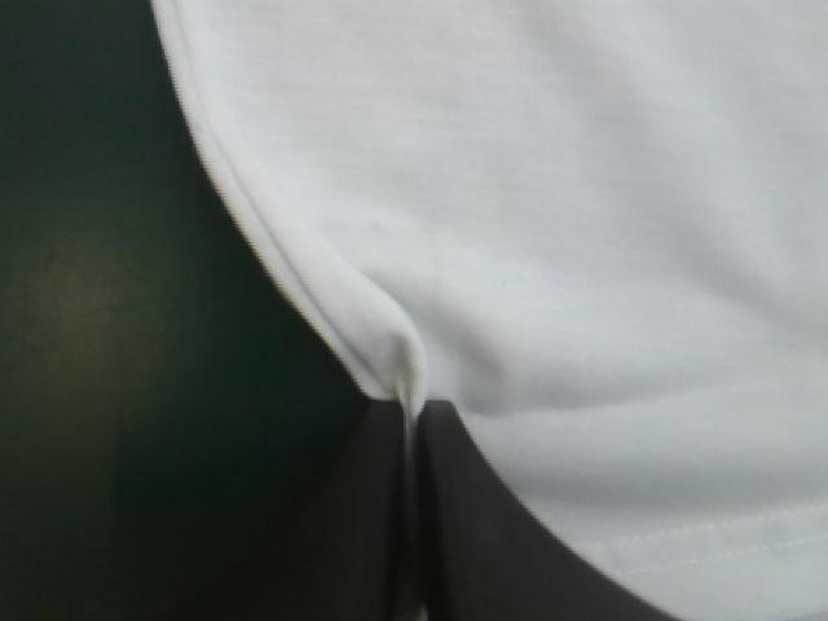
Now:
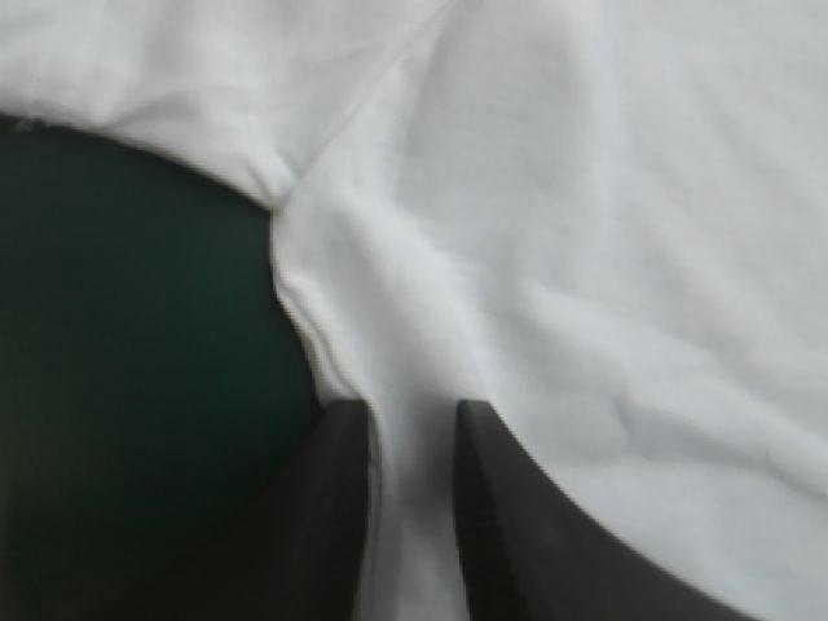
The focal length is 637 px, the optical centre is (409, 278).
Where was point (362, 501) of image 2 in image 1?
on the gripper
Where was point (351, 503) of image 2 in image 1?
on the gripper
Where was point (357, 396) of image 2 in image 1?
moved
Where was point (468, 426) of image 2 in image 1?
on the gripper
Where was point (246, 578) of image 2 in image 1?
on the gripper
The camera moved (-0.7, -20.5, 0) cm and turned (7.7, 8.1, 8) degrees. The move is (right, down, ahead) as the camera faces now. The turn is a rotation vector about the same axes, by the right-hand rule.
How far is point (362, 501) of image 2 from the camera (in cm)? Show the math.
In image 1: it moves with the camera, so can't triangulate
Depth by eye ≈ 10.8 cm
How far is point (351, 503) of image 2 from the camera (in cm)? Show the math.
In image 1: it moves with the camera, so can't triangulate
Depth by eye ≈ 9.6 cm
